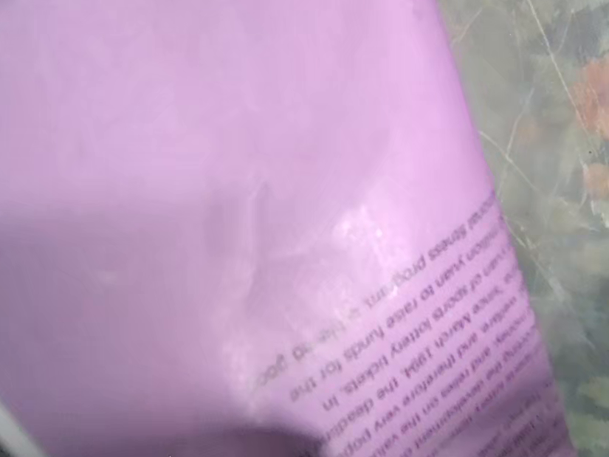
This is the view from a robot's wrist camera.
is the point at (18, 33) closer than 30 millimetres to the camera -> No
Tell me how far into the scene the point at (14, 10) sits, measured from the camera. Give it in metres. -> Roughly 0.063 metres
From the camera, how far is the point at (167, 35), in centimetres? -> Roughly 7.4 centimetres
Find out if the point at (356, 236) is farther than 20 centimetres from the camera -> No
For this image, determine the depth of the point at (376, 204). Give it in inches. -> Roughly 3.8 inches
